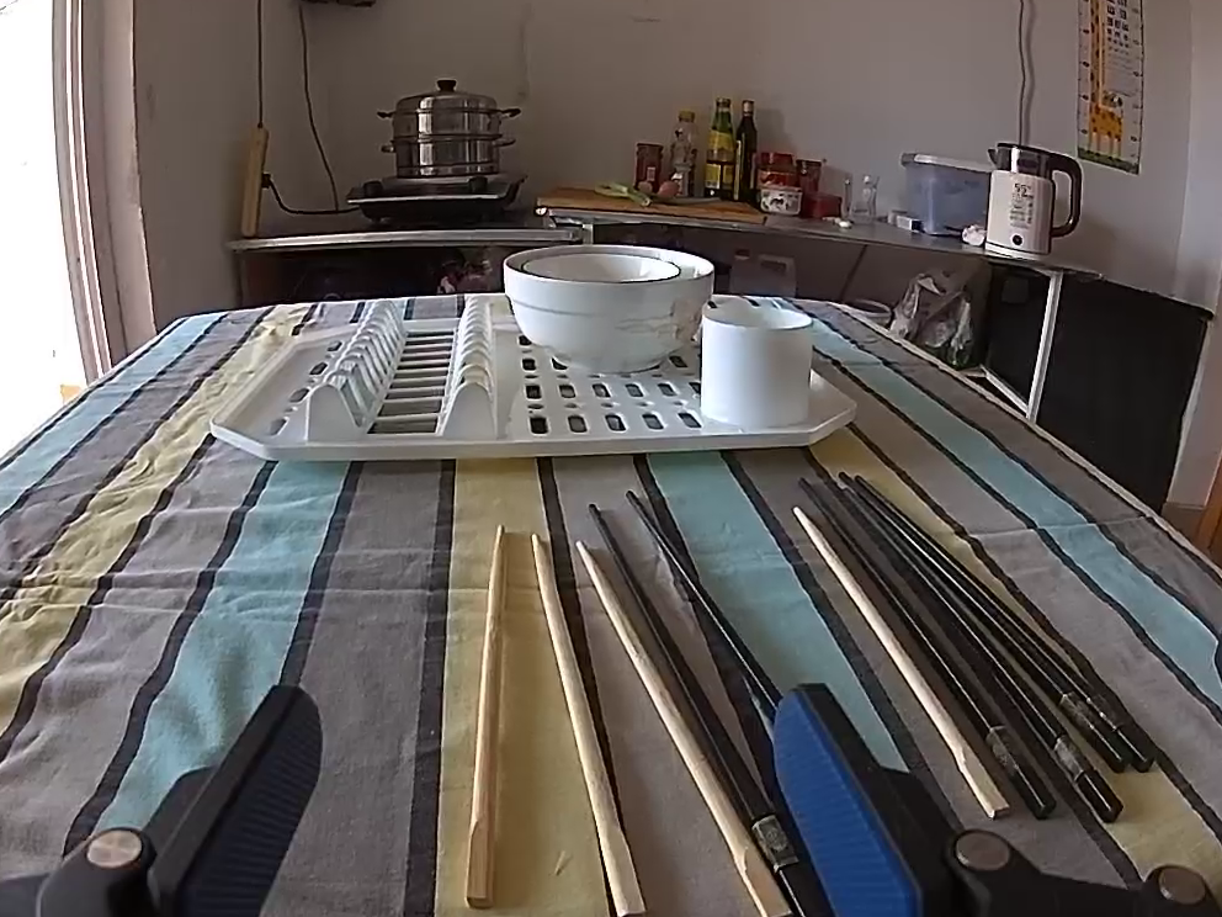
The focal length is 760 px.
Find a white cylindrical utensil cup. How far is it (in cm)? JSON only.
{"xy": [755, 351], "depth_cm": 41.0}
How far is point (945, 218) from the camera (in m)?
1.453
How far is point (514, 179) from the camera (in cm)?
146.9
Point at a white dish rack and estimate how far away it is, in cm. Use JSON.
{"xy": [386, 385], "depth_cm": 50.5}
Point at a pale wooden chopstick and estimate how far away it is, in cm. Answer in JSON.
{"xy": [982, 785], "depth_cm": 19.5}
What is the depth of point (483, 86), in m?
1.671
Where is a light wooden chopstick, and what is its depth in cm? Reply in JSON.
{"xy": [749, 863], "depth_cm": 17.9}
